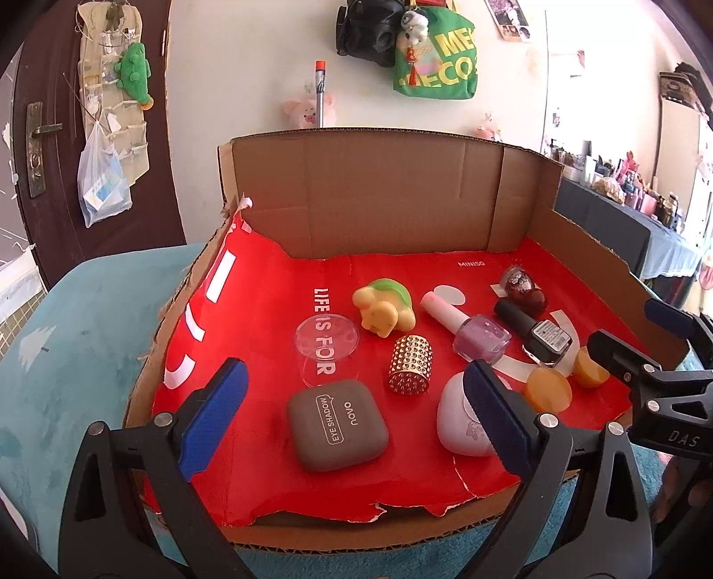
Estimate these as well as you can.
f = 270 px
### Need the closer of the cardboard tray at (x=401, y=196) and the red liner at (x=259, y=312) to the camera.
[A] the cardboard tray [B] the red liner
B

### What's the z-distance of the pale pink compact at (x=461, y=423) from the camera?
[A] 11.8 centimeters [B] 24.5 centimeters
A

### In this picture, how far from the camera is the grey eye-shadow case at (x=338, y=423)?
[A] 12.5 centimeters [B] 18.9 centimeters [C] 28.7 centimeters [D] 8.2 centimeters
A

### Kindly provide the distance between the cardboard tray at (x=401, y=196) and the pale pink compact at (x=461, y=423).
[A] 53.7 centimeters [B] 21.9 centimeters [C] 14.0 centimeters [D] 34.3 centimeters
B

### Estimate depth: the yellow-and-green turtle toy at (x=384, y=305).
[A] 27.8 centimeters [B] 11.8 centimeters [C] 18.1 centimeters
C

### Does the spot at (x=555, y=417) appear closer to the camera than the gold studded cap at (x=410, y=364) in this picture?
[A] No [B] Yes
B

